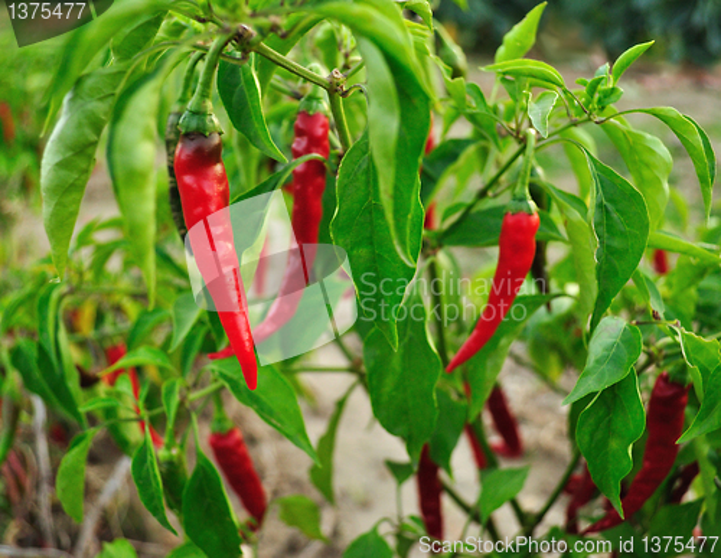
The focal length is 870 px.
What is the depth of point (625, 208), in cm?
27.4
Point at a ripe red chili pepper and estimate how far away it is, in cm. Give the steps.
Pixel: (206, 205)
Opposite edges: (212, 46), (250, 387)
Size in the image = √((250 − 212)² + (387 − 46)²) = 343 px
Physical size ≈ 10.1 cm
Distance = focal length × physical size / size in the image = 870 × 10.1 / 343 = 25.6 cm
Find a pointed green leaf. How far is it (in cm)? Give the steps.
Pixel: (612, 434)
Opposite edges: (606, 496), (627, 374)
Size in the image = √((627 − 606)² + (496 − 374)²) = 124 px
Physical size ≈ 4.0 cm
Distance = focal length × physical size / size in the image = 870 × 4.0 / 124 = 28.1 cm
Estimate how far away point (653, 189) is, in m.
0.292
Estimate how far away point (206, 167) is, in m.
0.257
